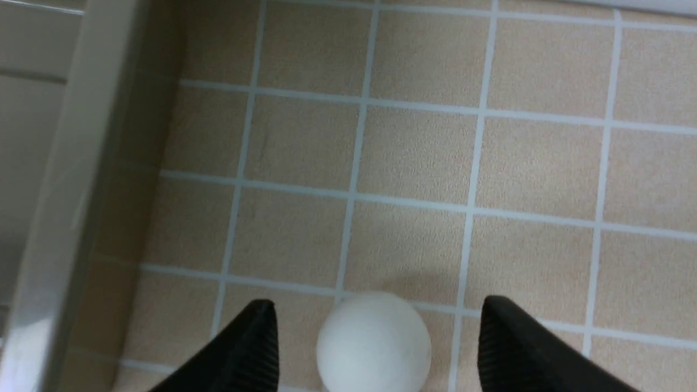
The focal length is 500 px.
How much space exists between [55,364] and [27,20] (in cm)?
17.6

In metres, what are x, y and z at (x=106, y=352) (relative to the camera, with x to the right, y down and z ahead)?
(-0.086, 0.056, 0.179)

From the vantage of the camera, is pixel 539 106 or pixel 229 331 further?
pixel 539 106

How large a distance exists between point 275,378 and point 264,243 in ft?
0.297

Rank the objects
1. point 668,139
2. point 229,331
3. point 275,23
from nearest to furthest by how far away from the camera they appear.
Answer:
point 229,331 < point 668,139 < point 275,23

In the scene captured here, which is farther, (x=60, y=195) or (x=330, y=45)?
(x=330, y=45)

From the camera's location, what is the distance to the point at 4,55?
22.1 cm

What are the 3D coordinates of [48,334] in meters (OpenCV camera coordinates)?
(-0.066, 0.030, 0.110)

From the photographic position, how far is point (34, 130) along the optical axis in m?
0.216

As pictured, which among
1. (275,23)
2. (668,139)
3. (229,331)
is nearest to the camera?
(229,331)

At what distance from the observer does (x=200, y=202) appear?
20.3 centimetres

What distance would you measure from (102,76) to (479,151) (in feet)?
0.433

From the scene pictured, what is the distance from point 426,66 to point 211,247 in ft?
0.369

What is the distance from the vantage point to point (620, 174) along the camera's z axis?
0.186 meters

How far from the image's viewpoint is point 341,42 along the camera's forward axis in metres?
0.204

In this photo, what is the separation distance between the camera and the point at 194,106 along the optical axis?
0.681ft

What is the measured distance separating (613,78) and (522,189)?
0.055m

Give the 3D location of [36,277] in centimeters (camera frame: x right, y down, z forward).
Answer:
(-6.9, 1.8, 11.3)

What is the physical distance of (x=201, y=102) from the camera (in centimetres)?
20.7

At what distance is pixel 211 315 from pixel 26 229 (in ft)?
0.287

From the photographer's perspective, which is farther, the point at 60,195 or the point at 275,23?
the point at 275,23

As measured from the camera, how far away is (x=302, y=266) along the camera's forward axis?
196 millimetres

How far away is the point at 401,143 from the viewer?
19.7cm
